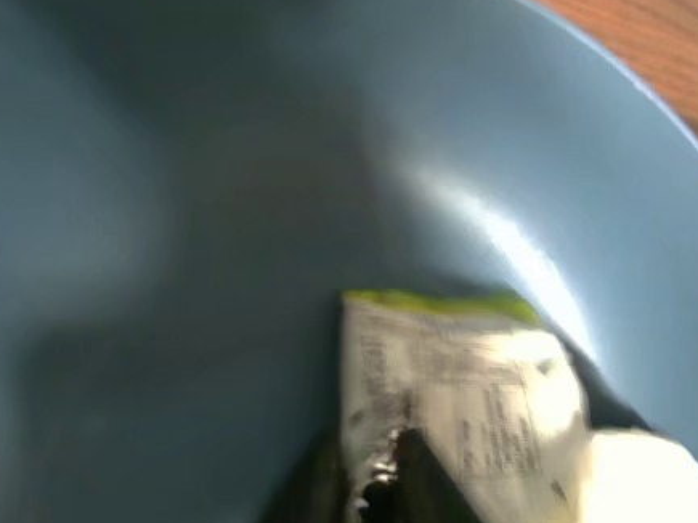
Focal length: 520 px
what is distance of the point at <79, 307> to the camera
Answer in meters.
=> 0.104 m
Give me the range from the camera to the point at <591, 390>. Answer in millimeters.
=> 139 mm
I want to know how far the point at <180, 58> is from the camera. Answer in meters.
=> 0.102 m
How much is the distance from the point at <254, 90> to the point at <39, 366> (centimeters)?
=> 7.1 cm
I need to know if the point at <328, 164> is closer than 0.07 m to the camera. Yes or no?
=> No
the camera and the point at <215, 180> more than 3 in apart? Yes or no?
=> Yes
